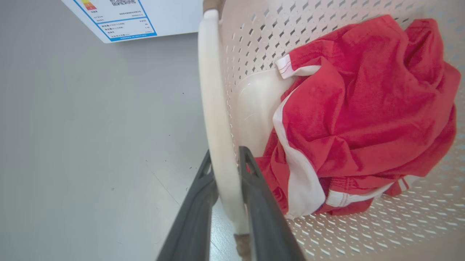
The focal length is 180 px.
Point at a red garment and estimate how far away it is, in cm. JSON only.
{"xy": [364, 120], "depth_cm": 18.5}
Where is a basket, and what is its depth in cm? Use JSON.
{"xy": [263, 27], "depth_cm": 17.9}
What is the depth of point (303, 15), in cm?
17.7
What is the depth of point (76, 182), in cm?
23.2
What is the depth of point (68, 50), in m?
0.248
